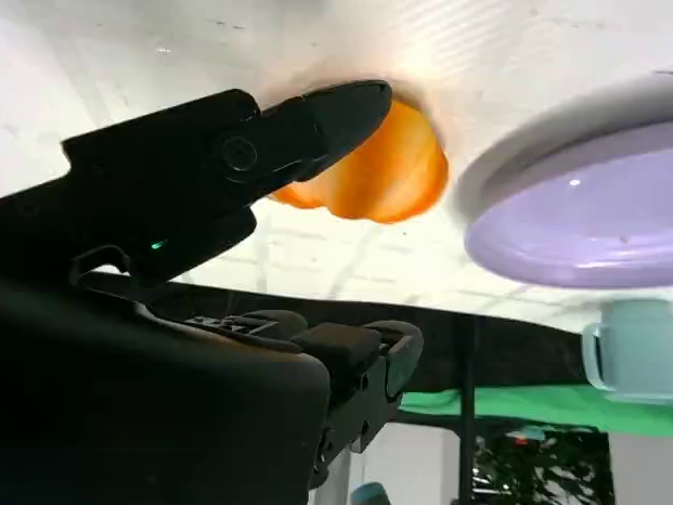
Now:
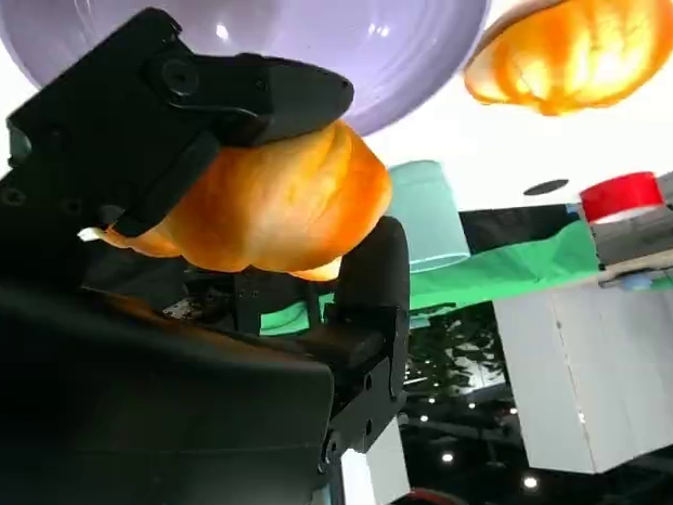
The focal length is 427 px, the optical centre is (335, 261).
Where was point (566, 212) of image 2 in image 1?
out of view
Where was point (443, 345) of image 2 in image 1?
[533, 461]
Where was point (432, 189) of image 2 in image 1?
[662, 328]
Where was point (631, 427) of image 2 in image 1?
out of view
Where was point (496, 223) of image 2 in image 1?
hidden
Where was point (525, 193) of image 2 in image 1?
out of view
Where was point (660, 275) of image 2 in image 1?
out of view
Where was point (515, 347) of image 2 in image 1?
[630, 491]
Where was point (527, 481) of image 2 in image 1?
out of view
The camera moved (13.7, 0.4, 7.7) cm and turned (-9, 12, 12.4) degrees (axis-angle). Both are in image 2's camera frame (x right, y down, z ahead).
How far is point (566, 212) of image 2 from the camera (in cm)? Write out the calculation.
In image 1: out of view, so can't triangulate
Estimated depth ≈ 93.1 cm
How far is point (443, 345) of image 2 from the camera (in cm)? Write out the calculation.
In image 1: (533, 461)
Lens distortion: small
Without the rotation = (533, 461) rotated by (9, -12, -12.4) degrees = (452, 341)
Disparity in x = 452 − 443 = 9 px, too small to triangulate
Estimated depth ≈ 420.6 cm
